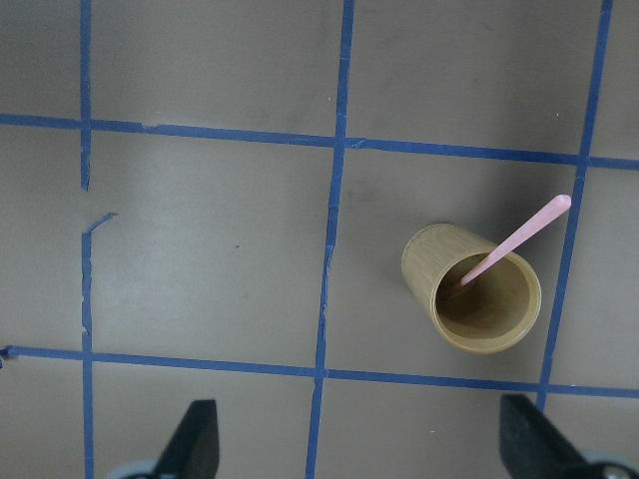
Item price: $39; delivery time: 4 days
### Determine whether the point at x=519, y=238 is positioned at a distance of less than 19 inches from the camera.
yes

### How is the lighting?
The lighting is rather dim, with the corners darker than the middle.

### Along the viewing direction, how far away is pixel x=366, y=314? Reply in plain English.
The camera is 18.9 inches from pixel x=366, y=314.

### So how far is the point at x=519, y=238 from pixel x=57, y=53? Reply in plain English.
Around 17.2 inches, point to point.

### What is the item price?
The item price is $39.

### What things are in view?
Tan cup, pink stick, blue lines, dark gripper fingers

### Estimate how far from the lens pixel x=617, y=356 is. Reply in plain English.
Approximately 19.1 inches.

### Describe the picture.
A tan cup with a pink stick in it lies on a grey surface marked with a grid of blue lines, with dark gripper fingers at the bottom edge.

